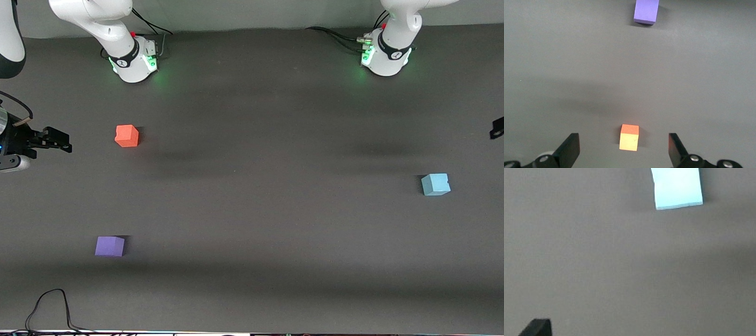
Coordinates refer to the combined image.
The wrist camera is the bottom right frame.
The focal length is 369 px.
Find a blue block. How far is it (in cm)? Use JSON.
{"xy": [676, 178], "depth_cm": 44.6}
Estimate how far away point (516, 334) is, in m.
0.56
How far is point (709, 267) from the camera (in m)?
0.53
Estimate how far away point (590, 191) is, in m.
0.51
